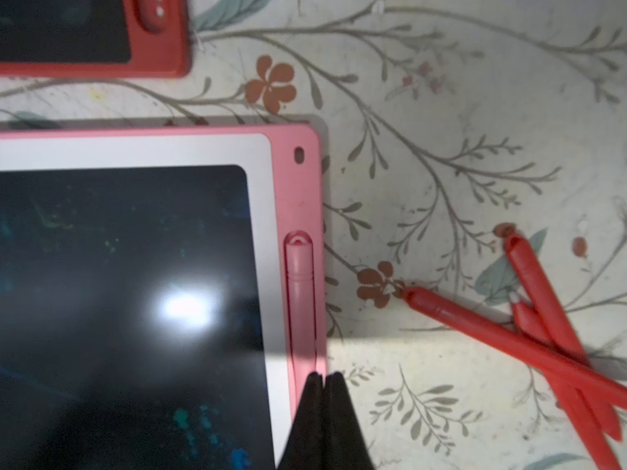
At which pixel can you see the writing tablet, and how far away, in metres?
(76, 245), 0.098 metres

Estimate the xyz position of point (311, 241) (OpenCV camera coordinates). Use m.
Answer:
(0.000, 0.002, 0.096)

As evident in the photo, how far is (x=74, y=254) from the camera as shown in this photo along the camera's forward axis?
0.100 metres

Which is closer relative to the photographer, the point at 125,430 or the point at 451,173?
the point at 451,173

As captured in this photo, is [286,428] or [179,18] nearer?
[179,18]

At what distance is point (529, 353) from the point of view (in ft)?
0.339

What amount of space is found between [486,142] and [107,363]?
0.158 meters

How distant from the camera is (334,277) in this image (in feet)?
0.341

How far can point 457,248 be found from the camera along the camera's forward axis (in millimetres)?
100

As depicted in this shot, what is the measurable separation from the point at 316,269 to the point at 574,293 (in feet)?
0.340

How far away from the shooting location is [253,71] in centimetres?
8.6

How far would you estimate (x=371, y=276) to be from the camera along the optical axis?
4.07 inches

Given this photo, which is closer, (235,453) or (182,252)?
(182,252)

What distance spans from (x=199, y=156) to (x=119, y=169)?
2.6 cm

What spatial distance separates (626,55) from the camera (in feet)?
0.265

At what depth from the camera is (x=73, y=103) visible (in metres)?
0.090

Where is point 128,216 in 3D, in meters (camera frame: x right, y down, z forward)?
(-0.061, -0.006, 0.095)

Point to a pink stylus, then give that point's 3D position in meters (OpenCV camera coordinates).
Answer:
[300, 289], at (-0.005, 0.018, 0.100)

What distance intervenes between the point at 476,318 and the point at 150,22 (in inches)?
5.55
